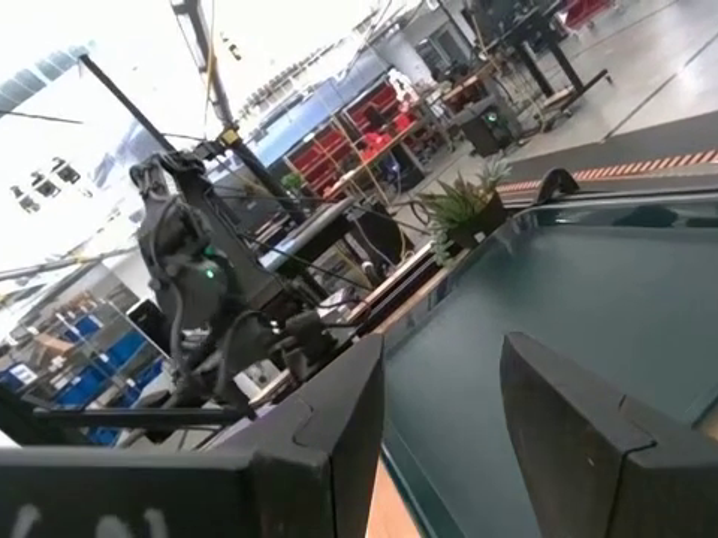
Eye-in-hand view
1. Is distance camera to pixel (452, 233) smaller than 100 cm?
Yes.
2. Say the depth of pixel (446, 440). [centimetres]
41.1 cm.
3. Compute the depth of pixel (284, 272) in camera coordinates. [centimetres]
128.1 cm.
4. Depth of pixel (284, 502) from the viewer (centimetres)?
4.3 cm.
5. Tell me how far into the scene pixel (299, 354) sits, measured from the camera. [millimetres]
798 mm.
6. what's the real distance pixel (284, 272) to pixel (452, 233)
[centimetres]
62.3 cm.
